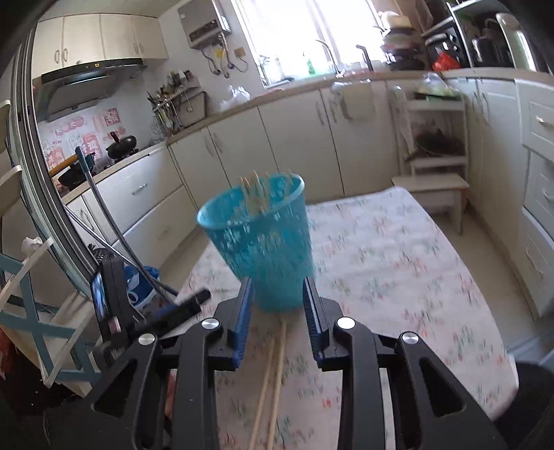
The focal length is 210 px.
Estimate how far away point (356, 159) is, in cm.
112.2
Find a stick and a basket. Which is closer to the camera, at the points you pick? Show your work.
Stick: pixel (272, 344), depth ≈ 24.4 cm
Basket: pixel (268, 247), depth ≈ 21.8 cm
Compare the depths: 21.8 < 24.4
Closer to the camera: basket
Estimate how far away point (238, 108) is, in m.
1.108
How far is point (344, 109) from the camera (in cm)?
96.7
